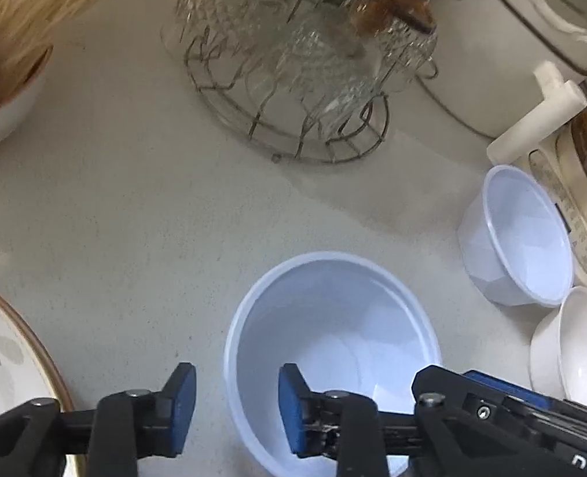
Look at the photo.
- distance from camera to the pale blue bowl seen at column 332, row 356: 230 mm
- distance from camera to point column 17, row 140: 226 mm
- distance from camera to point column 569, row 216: 374 mm
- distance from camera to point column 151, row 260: 231 mm
